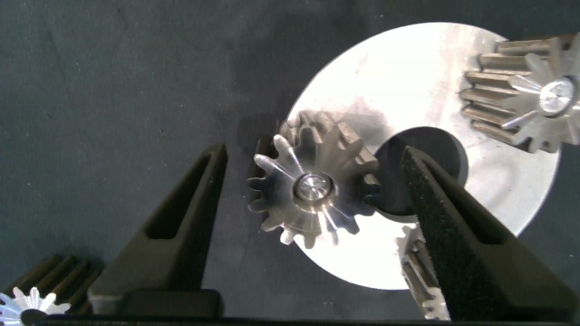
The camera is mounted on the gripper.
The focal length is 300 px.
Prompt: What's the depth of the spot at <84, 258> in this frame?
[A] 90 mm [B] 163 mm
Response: [B]

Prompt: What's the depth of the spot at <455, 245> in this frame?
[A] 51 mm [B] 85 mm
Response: [B]

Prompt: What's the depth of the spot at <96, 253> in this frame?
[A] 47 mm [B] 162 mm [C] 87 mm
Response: [B]

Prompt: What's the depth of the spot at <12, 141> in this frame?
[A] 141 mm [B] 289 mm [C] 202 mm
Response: [A]

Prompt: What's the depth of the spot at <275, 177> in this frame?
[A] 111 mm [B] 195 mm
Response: [A]

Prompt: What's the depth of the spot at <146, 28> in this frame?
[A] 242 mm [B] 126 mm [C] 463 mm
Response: [B]

